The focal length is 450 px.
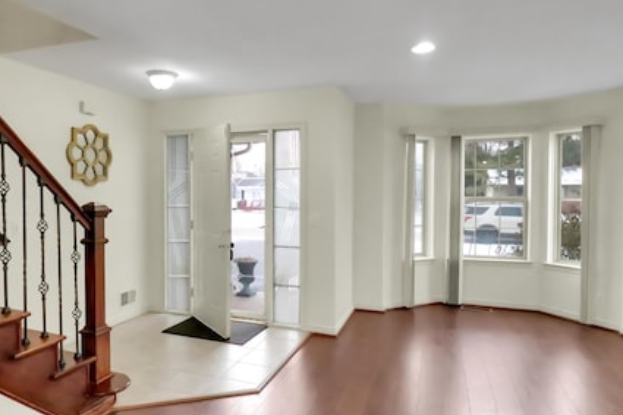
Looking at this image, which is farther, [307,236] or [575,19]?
[307,236]

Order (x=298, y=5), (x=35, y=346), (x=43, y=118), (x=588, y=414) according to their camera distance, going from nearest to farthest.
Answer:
(x=35, y=346) → (x=298, y=5) → (x=588, y=414) → (x=43, y=118)

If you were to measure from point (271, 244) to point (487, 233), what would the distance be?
9.36ft

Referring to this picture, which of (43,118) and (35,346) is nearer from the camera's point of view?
(35,346)

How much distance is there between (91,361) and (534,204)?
5077 millimetres

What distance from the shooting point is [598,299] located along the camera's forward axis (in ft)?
16.7

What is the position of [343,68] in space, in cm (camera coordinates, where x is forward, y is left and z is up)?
(383, -25, 116)

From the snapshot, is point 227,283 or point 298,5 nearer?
point 298,5

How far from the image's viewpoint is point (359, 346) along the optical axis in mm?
4150

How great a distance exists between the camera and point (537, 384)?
349 cm

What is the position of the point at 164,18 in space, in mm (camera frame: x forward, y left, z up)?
(2656, 902, 1154)

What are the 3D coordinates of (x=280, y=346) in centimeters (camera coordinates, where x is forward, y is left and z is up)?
(403, 30, -127)

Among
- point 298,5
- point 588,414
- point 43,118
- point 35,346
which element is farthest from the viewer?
point 43,118

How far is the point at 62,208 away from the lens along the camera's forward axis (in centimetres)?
379

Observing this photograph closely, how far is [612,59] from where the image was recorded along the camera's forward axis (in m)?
3.87

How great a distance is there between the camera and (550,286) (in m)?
5.56

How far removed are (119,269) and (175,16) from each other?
2882 mm

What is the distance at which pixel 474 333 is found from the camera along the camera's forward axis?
15.4ft

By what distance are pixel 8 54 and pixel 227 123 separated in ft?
6.47

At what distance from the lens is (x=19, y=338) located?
2069 millimetres

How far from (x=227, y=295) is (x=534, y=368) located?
8.70ft

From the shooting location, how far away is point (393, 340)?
435cm

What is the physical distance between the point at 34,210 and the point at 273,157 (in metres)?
2.31
